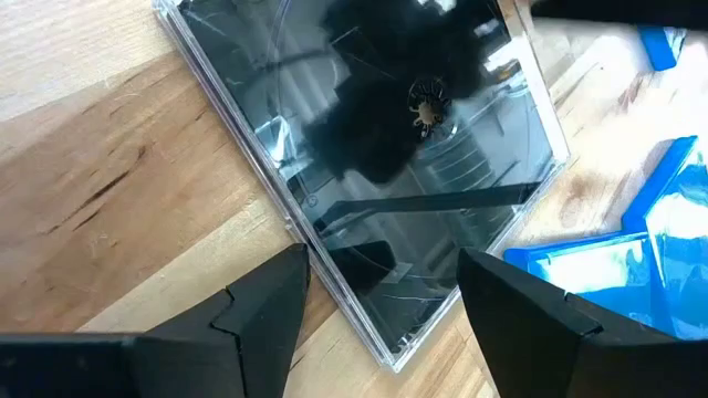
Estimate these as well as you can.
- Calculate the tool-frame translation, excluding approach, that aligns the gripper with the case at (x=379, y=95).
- Move the gripper 0.2 cm left and 4.8 cm up.
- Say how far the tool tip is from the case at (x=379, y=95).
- It measures 6.0 cm.
